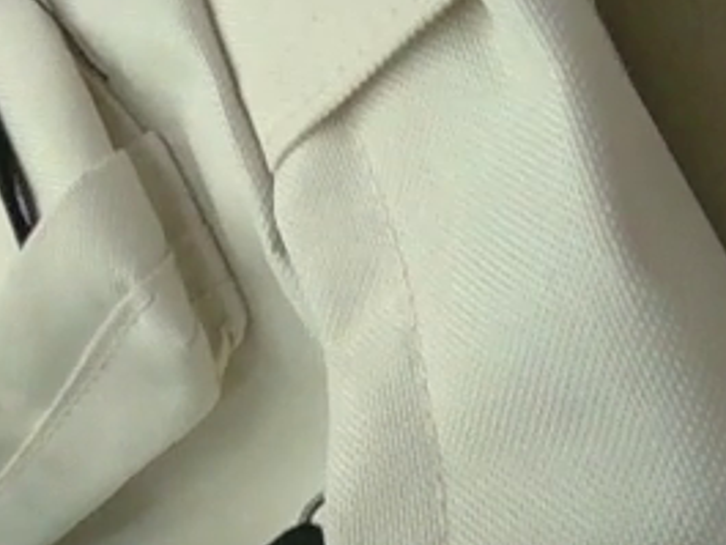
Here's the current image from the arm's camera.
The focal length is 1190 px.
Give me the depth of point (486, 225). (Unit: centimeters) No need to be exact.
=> The camera is 13 cm from point (486, 225).
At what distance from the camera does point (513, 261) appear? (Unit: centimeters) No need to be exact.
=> It's 13 cm away.
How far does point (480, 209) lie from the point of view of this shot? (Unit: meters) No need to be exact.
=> Point (480, 209) sits about 0.14 m away.
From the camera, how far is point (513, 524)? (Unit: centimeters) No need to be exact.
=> Approximately 13 cm.
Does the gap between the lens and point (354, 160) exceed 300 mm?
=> No
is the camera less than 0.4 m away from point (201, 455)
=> Yes
